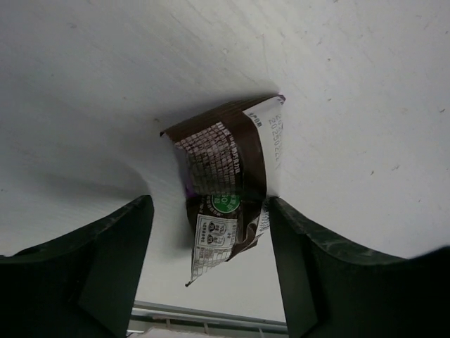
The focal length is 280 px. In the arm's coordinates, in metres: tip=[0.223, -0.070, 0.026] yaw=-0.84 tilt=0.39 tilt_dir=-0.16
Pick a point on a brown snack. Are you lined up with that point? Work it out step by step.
Brown snack: at (228, 183)
Where the gripper would land: (209, 202)
Offset right in the picture ≈ 0.006 m
Offset up in the picture ≈ 0.023 m
Picture right, in the arm's axes = (cos(yaw), sin(yaw)) = (cos(-0.84), sin(-0.84)) = (0.667, -0.745)
Picture up, in the arm's axes = (-sin(yaw), cos(yaw)) = (0.745, 0.667)
Move = offset right × picture right + offset up × picture up = 0.006 × (0.667, -0.745) + 0.023 × (0.745, 0.667) = (0.021, 0.011) m
Goal = tip + move = (0.223, -0.070) + (0.021, 0.011) = (0.244, -0.059) m
Distance to move = √(0.021² + 0.011²) = 0.024 m
Lined up (within 0.02 m)? 0.024 ≥ 0.02, so no
